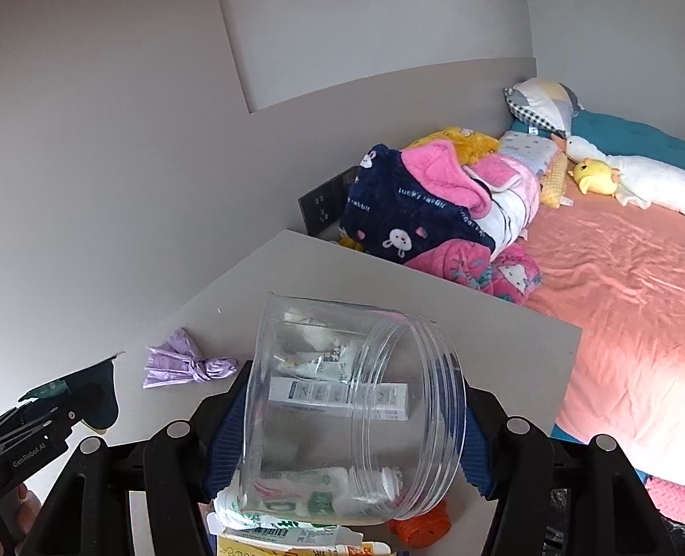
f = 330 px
### Of the surface at (314, 490) and the surface at (166, 292), which is a longer way from the camera?
surface at (166, 292)

### Which is the more distant of the surface at (124, 275) and the surface at (375, 430)?
surface at (124, 275)

### which is deeper the surface at (190, 287) or the surface at (419, 496)
surface at (190, 287)

### Tell me how far into the scene the surface at (309, 491) sits, measured from the camera. (Unit: millimeters) Just the number.
84

### Could you work out the distance between the surface at (166, 292) and the surface at (309, 491), in millimeters? Just the number.
433

### What is the distance between the surface at (375, 430) and the surface at (124, 275), measured point to point, in millimeters? Just the number.
423

